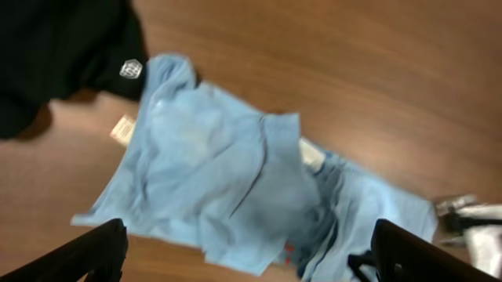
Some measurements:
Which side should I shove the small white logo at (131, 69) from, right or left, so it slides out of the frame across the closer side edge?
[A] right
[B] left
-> [A] right
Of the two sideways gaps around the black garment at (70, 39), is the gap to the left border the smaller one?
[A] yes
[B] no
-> [A] yes
